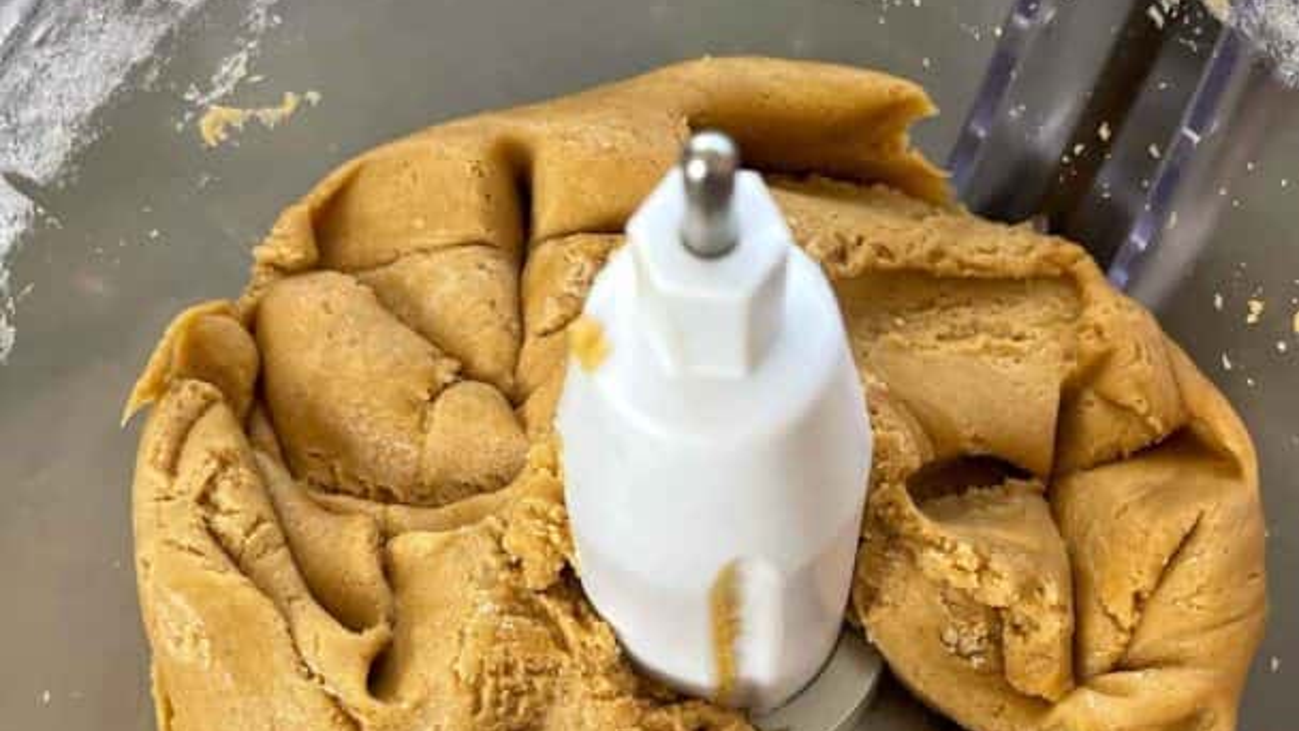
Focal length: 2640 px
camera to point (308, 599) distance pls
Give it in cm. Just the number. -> 40.6
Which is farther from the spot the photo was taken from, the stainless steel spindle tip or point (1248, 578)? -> point (1248, 578)
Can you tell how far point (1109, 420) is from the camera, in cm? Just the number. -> 44.0
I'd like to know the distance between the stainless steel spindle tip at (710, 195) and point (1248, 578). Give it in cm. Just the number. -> 15.3
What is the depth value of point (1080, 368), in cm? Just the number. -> 43.8
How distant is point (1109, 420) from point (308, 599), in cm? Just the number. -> 13.6
